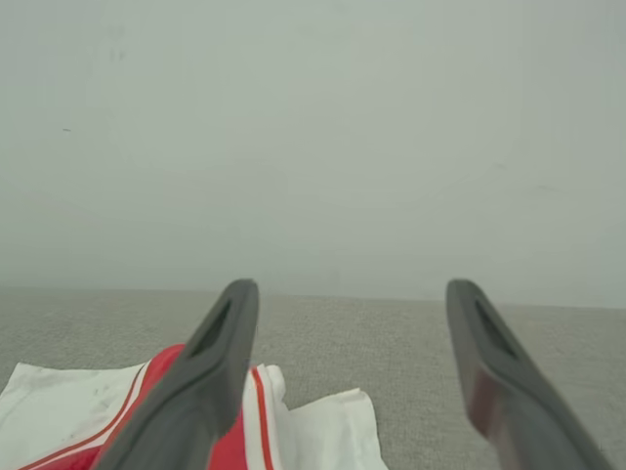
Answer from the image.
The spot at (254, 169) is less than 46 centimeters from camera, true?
No

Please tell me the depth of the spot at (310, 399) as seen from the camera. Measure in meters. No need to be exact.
0.33

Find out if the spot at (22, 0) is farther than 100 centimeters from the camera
No

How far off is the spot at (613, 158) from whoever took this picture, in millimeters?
551

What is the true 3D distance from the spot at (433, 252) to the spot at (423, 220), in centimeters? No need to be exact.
5

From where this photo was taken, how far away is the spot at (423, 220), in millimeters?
631

